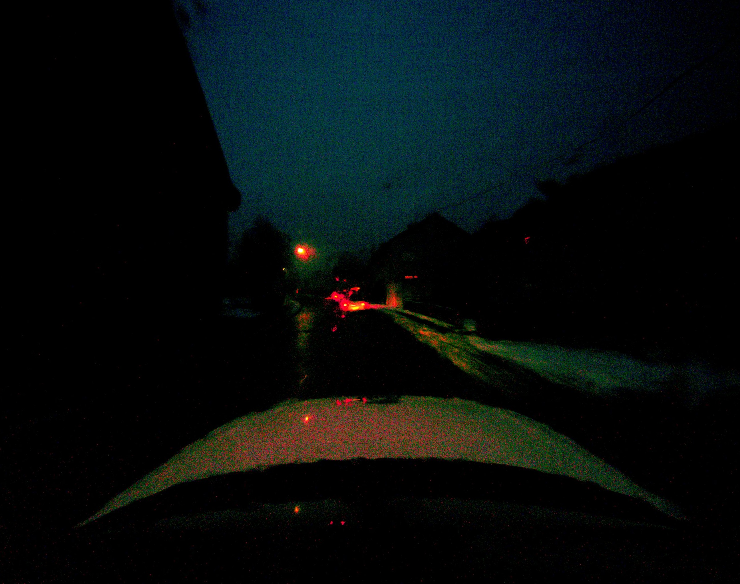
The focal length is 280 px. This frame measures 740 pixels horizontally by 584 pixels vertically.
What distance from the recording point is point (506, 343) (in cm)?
774

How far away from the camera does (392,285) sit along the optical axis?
86.1 feet

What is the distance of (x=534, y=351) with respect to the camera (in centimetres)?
683

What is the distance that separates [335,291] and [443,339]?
24.9 m

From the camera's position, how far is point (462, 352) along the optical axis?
6.47m

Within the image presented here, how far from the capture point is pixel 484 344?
734 cm

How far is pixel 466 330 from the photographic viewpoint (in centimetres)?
1040

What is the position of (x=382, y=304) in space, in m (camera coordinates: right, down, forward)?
(0.78, 1.40, 28.73)

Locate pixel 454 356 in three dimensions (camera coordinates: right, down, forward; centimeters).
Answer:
(180, 148, 631)

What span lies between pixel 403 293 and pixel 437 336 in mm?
14778

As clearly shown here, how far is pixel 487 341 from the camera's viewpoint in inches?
300

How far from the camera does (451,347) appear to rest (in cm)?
702

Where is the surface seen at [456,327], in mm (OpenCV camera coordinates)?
(3116, 1394, 10642)

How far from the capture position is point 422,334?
9428 millimetres
